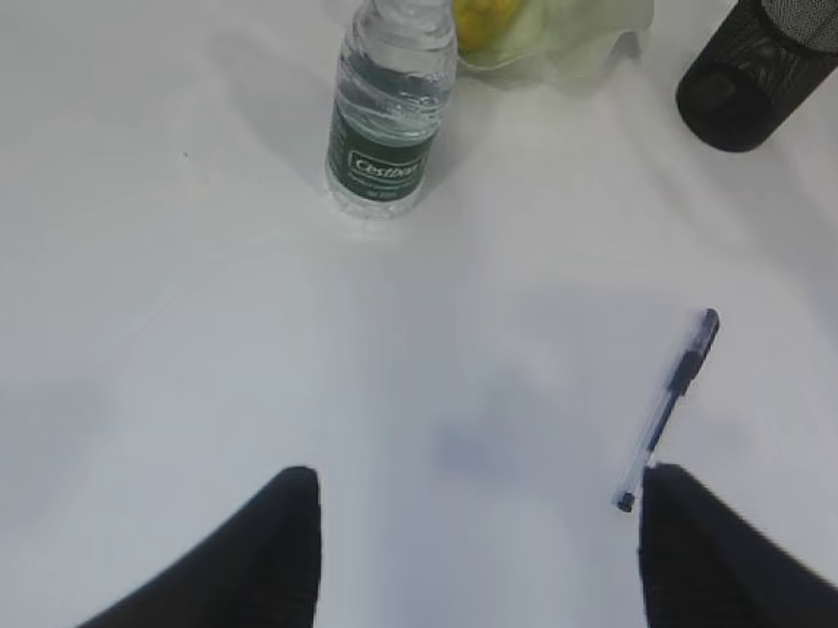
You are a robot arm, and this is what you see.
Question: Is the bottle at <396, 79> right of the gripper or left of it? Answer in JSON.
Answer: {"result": "left"}

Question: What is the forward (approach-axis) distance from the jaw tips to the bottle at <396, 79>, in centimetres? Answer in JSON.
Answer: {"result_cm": 25.9}

